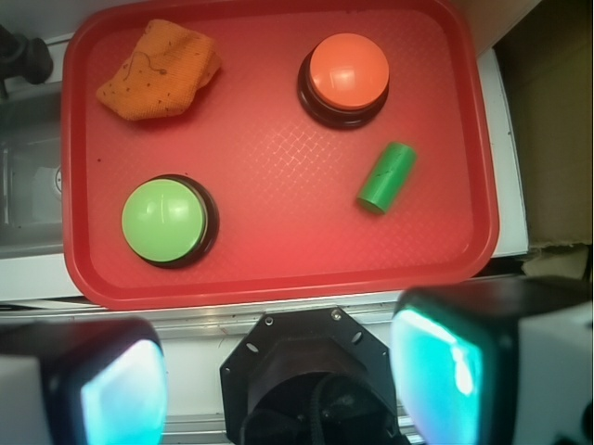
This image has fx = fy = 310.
depth to the green button near <165, 222> (cm) = 25.8
camera depth of the small green cylinder near <387, 177> (cm) = 27.4
the small green cylinder near <387, 177> distance from pixel <380, 98> (cm) = 7.3
depth to the red tray near <279, 269> (cm) = 29.2
